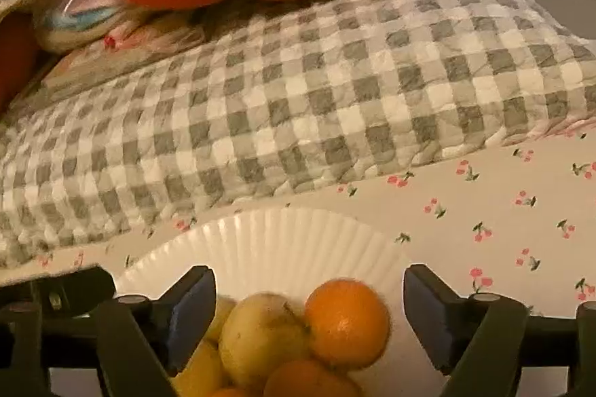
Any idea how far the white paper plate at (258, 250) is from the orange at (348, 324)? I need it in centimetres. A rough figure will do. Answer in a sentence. The white paper plate at (258, 250) and the orange at (348, 324) sit about 9 centimetres from each other.
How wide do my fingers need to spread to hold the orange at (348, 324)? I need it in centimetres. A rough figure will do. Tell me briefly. The width of the orange at (348, 324) is 3 centimetres.
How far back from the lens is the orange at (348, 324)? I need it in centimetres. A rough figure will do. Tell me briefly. The orange at (348, 324) is at a depth of 19 centimetres.
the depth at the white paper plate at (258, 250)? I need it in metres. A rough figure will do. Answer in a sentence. The z-distance from the camera to the white paper plate at (258, 250) is 0.27 metres.
